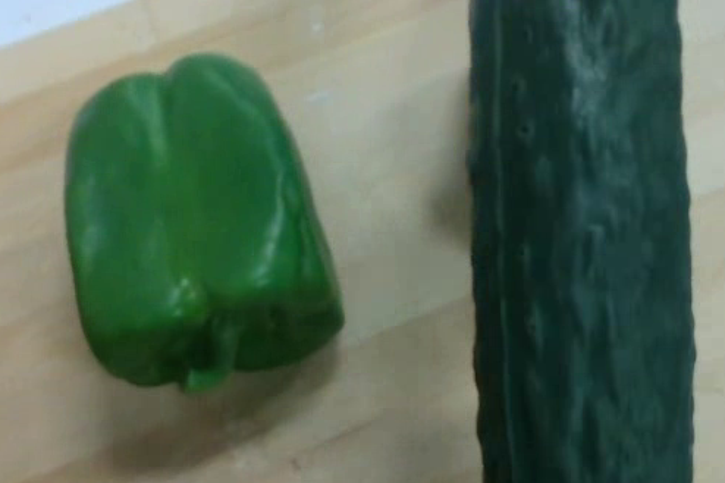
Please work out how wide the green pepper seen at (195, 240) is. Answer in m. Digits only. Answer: 0.063
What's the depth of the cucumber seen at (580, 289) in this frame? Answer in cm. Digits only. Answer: 12.3
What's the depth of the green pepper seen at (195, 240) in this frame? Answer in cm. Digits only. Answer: 22.1
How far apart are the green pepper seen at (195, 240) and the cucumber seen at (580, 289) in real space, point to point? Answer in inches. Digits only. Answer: 4.9
